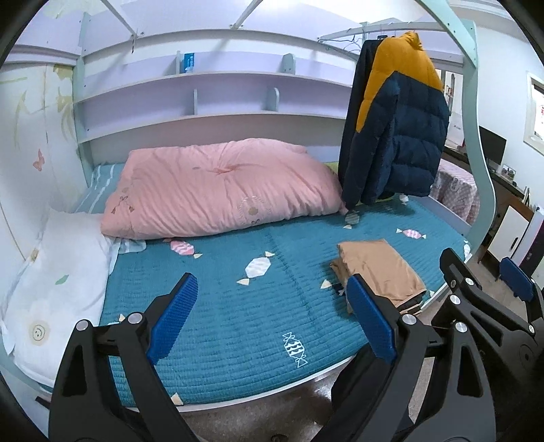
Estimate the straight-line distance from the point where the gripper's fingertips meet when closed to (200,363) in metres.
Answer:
0.434

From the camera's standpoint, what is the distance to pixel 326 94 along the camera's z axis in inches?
48.42

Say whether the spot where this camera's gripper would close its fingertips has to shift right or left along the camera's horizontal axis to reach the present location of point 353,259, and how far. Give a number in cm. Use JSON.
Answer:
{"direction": "right", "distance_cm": 23.8}

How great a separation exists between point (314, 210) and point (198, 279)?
0.519 meters

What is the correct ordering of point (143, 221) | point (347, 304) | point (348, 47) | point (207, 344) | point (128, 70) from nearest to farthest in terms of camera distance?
1. point (207, 344)
2. point (347, 304)
3. point (143, 221)
4. point (128, 70)
5. point (348, 47)

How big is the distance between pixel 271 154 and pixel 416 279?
28.76 inches

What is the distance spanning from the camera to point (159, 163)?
29.92 inches

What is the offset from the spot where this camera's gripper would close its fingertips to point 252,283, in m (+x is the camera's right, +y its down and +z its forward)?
(-0.059, 0.168, 0.473)

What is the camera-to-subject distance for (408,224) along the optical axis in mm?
873

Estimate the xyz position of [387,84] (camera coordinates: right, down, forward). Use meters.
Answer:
(0.384, -0.440, 0.509)

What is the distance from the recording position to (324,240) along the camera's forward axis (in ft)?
2.547

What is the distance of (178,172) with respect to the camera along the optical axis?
73.8 centimetres

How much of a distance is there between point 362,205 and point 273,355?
0.846 metres

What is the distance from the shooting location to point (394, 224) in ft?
2.853

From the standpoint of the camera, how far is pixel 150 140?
1008 mm

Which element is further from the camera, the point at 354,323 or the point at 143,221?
the point at 143,221

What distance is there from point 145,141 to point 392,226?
140.8 cm

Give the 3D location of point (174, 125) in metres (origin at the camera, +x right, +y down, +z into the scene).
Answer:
(-0.559, -0.523, 1.008)

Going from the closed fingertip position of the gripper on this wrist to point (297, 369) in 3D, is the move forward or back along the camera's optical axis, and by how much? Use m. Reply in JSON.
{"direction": "forward", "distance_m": 0.259}

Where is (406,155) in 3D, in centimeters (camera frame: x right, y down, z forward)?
(58.9, -26.6, 74.1)

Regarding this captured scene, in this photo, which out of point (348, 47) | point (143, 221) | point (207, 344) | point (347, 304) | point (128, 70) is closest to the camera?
point (207, 344)

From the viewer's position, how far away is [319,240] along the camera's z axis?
77.1 centimetres

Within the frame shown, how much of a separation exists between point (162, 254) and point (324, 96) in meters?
1.364

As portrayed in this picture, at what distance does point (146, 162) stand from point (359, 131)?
0.874 metres

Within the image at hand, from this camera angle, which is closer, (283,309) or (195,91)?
(283,309)

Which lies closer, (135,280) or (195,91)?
(135,280)

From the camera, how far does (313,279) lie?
0.618 metres
